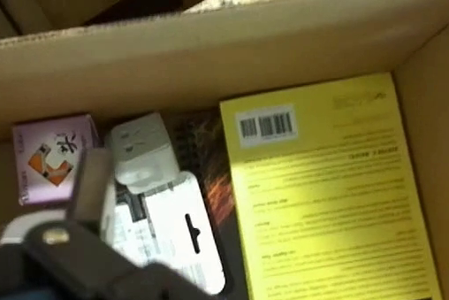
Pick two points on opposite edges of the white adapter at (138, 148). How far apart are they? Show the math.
Physical size: about 5.8 cm
Endpoints: (129, 121), (152, 187)
Size in the image = sqrt((152 - 129)^2 + (187 - 121)^2) = 70 px
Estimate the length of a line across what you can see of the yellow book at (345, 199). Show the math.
Physical size: about 14.0 cm
Endpoints: (238, 216), (417, 188)
Size in the image = sqrt((417 - 238)^2 + (216 - 188)^2) = 181 px
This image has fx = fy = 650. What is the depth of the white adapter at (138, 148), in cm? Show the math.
Distance from the camera = focal length * physical size / size in the image = 650 * 5.8 / 70 = 53.9 cm
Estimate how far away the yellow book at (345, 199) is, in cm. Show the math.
Distance from the camera = focal length * physical size / size in the image = 650 * 14.0 / 181 = 50.3 cm
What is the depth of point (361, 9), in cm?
33.6
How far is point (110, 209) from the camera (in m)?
0.14
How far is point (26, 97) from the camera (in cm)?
42.4
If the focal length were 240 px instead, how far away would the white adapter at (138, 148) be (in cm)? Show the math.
Distance from the camera = focal length * physical size / size in the image = 240 * 5.8 / 70 = 19.9 cm
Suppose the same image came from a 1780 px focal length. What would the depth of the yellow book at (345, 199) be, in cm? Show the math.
Distance from the camera = focal length * physical size / size in the image = 1780 * 14.0 / 181 = 137.7 cm
